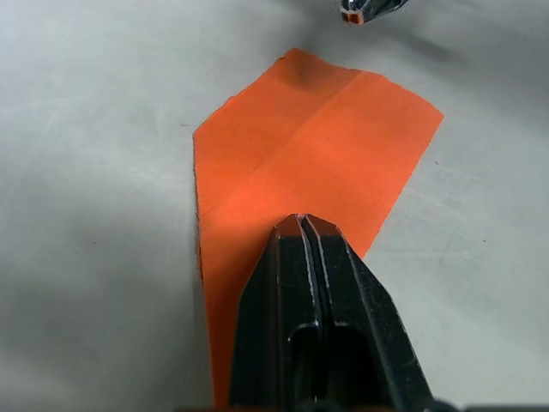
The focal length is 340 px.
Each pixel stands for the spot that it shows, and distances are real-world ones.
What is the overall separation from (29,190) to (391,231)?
0.115m

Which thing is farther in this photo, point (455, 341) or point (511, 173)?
point (511, 173)

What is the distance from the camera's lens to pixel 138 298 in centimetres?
9.0

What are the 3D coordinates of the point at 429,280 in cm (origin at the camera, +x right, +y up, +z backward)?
(4.7, -2.3, -10.2)

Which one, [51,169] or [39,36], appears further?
[39,36]

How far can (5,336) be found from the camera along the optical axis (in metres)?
0.082

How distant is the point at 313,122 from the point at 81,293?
0.093 meters

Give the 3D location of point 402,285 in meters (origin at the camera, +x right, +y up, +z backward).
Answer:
(0.038, -0.024, -0.101)

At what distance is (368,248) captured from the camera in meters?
0.105

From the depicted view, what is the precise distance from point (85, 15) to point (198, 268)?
0.431 feet

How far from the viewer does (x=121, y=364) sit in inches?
3.21

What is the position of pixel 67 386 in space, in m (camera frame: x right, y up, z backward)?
(-0.049, -0.043, -0.079)

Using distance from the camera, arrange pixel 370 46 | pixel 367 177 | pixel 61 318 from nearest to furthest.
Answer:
pixel 61 318 → pixel 367 177 → pixel 370 46

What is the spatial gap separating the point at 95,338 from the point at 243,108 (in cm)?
8.9

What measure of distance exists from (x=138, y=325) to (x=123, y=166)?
0.172 feet

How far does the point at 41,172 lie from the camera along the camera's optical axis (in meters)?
0.107

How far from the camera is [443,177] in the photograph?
12.4cm

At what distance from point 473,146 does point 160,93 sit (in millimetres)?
124

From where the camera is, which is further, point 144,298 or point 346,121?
point 346,121

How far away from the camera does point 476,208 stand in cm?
11.8

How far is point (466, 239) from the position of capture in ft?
0.363

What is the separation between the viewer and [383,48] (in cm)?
15.7

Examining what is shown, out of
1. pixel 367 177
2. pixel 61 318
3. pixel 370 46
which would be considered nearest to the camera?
pixel 61 318
